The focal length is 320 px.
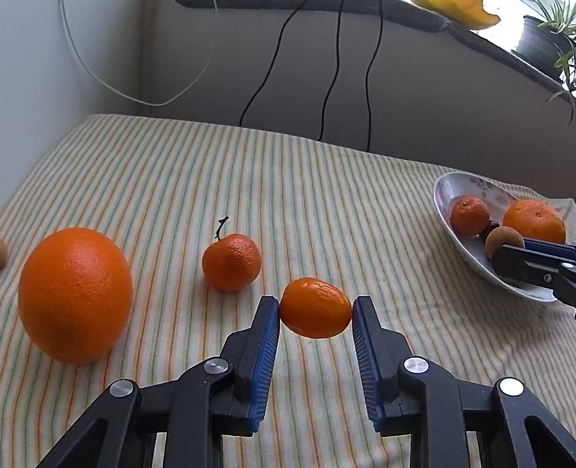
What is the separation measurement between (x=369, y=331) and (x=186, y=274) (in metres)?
0.141

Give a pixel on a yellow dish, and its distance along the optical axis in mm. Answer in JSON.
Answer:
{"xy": [452, 3], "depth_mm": 362}

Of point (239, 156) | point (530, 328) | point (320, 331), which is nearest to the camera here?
point (320, 331)

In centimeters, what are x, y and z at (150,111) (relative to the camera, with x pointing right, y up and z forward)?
(-24.1, 20.8, 48.5)

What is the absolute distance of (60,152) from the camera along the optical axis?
10.11 inches

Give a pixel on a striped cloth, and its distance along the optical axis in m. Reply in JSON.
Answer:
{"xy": [270, 189], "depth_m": 0.279}

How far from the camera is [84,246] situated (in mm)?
133

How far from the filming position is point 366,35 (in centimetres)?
39.5

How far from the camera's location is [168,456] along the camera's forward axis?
4.9 cm

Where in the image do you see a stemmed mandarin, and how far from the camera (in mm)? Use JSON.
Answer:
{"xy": [232, 261], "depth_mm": 182}

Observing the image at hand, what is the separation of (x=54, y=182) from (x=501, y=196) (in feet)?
1.559

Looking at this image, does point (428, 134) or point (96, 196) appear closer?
point (96, 196)

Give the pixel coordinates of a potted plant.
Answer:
(550, 34)

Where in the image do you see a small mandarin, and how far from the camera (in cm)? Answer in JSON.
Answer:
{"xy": [316, 307], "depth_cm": 11.5}

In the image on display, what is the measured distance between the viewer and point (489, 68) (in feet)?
1.385

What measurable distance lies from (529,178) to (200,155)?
72.1cm

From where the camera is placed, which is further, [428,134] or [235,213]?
[428,134]

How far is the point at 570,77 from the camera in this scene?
33.8cm

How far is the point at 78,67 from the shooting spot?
0.266 meters

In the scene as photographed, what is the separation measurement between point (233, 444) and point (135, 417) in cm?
9.2

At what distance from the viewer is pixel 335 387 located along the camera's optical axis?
164 mm

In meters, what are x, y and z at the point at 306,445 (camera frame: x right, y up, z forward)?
(0.007, -0.109, 0.137)
